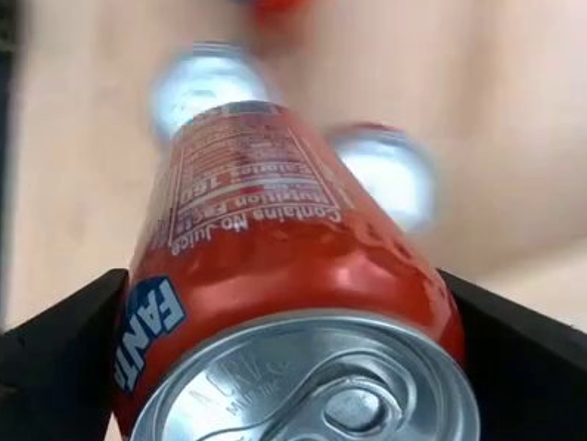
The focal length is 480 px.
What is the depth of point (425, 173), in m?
0.224
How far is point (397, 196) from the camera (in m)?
0.224
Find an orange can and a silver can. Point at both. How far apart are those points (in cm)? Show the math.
Orange can: pixel (288, 351), depth ≈ 7.0 cm
Silver can: pixel (323, 387), depth ≈ 7.2 cm
Gap across the image ≈ 0.8 cm
Depth gap = 7.2 − 7.0 = 0.2 cm
Total distance = √(gap across the image² + depth gap²) = √(0.8² + 0.2²) = 0.8 cm
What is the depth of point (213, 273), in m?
0.072
